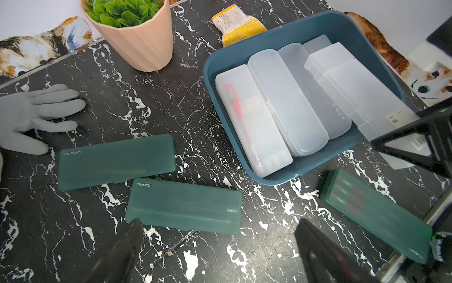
Does a 4.1cm opening suffice to grasp the green case at x=115, y=162 across its width? Return a boolean.
False
What's the z-distance of the tan plant pot from the camera? Reply in plain English.
Roughly 26.3cm.
How far into the scene is the green case at x=115, y=162, counting from the camera? Reply in plain English.
Close to 28.1cm.
